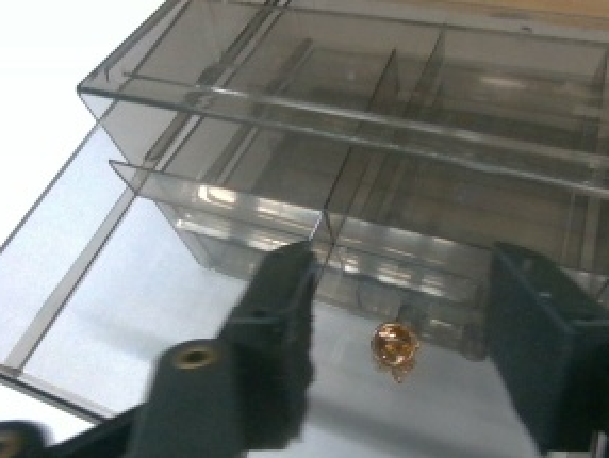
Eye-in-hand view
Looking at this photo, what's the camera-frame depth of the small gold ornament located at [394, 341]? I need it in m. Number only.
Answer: 0.114
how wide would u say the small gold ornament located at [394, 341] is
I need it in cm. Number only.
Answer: 1.3
